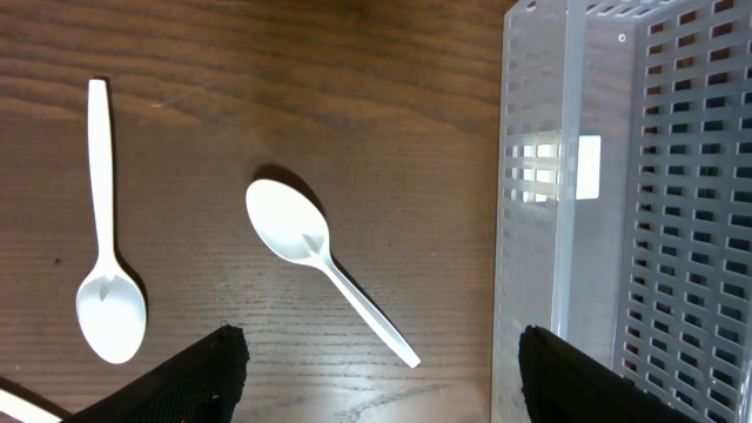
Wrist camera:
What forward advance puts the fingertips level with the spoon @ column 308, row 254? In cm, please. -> 13.6
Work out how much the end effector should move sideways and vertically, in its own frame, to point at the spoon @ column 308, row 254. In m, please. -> 0.044 to the left, 0.059 down
